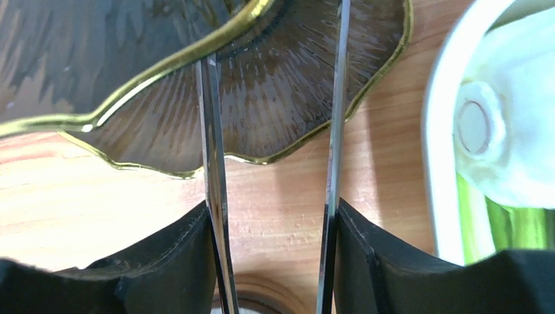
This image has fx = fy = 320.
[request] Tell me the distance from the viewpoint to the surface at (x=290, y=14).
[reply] 15.6 centimetres
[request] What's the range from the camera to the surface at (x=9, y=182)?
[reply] 22.8 centimetres
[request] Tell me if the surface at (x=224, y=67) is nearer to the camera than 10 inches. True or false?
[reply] True
